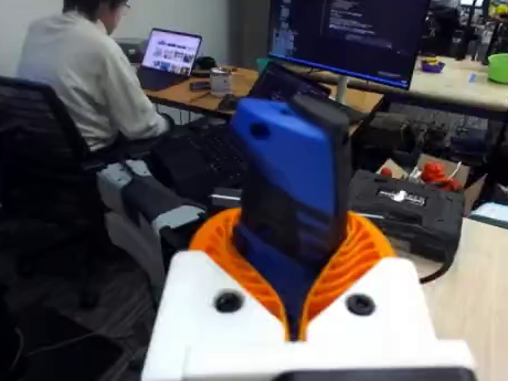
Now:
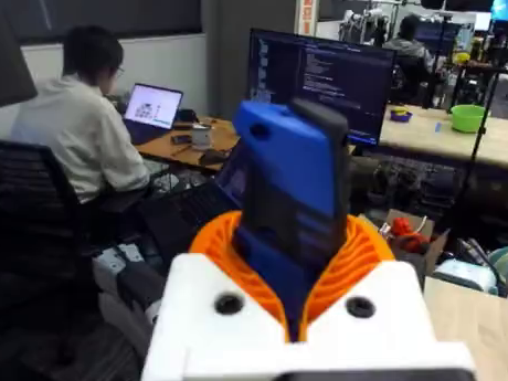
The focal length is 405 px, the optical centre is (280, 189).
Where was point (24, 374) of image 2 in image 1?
[48, 317]
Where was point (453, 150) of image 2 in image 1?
[489, 101]
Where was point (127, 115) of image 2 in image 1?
[144, 62]
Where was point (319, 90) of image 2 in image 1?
[347, 28]
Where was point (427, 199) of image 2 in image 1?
[458, 154]
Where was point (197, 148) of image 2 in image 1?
[215, 94]
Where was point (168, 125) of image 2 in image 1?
[186, 72]
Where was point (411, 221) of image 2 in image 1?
[444, 165]
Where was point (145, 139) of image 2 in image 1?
[163, 85]
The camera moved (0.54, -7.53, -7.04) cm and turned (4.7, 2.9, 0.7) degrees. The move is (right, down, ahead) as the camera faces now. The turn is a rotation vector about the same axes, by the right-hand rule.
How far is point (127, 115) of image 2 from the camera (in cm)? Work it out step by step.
Match in image 1: (144, 62)
Lens distortion: small
With the camera's turn undone = (144, 62) rotated by (-4.7, -2.9, -0.7) degrees = (123, 97)
Shift in y = 97 − 115 = -18 px
Pixels from centre = 97 − 189 = -92 px
Depth = (focal length × move down − pixels from centre × move ahead) / shift = (405 × (-7.53) − (-92) × (-7.04)) / (-18) = (-3049.65 − 647.68) / (-18) = -3697.33 / (-18) = 205.4 cm
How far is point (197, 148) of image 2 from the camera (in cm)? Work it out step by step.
Match in image 1: (215, 94)
Lens distortion: small
With the camera's turn undone = (215, 94) rotated by (-4.7, -2.9, -0.7) degrees = (194, 129)
Shift in y = 129 − 148 = -19 px
Pixels from centre = 129 − 189 = -60 px
Depth = (focal length × move down − pixels from centre × move ahead) / shift = (405 × (-7.53) − (-60) × (-7.04)) / (-19) = (-3049.65 − 422.4) / (-19) = -3472.05 / (-19) = 182.7 cm
